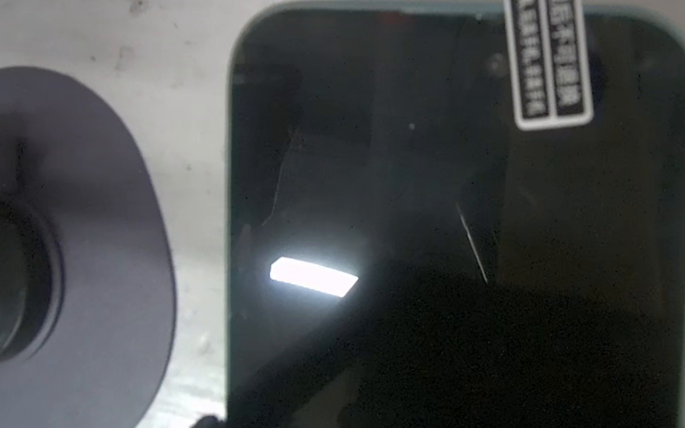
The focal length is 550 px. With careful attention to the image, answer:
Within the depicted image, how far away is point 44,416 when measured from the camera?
135mm

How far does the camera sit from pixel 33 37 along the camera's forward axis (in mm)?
129

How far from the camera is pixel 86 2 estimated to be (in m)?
0.124

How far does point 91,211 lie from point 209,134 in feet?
0.100

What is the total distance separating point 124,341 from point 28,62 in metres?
0.060

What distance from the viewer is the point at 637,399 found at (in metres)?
0.071

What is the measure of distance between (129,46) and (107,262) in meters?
0.042

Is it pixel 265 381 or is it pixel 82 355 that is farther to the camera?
pixel 82 355

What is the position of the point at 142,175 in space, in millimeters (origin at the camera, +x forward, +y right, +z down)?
(123, -40, -8)

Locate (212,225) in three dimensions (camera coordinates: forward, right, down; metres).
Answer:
(0.119, -0.025, 0.001)

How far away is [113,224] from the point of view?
0.413 ft

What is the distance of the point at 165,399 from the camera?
126 mm

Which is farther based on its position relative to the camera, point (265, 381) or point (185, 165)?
point (185, 165)

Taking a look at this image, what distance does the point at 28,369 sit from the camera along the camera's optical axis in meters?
0.136

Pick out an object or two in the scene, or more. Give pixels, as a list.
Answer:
- teal phone [461, 240]

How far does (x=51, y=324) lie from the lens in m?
0.131

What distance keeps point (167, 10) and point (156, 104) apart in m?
0.019
